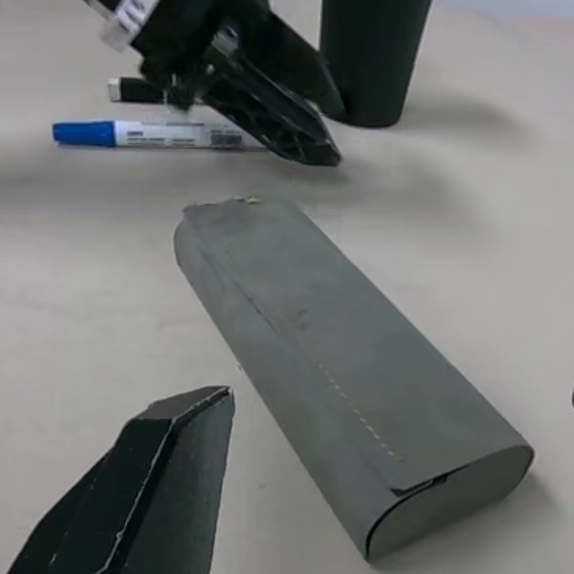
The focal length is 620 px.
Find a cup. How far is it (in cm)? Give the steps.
Pixel: (377, 33)
Endpoints: (320, 41), (417, 47)
Span in pixels = sqrt((417 - 320)**2 + (47 - 41)**2) = 97 px
Real span ~ 5.8 cm
Depth = focal length * real span / span in pixels = 620 * 5.8 / 97 = 37.1 cm
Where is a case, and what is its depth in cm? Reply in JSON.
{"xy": [342, 364], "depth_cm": 18.2}
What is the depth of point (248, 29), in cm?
26.6
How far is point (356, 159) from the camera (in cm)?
35.5
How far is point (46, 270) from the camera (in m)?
0.236
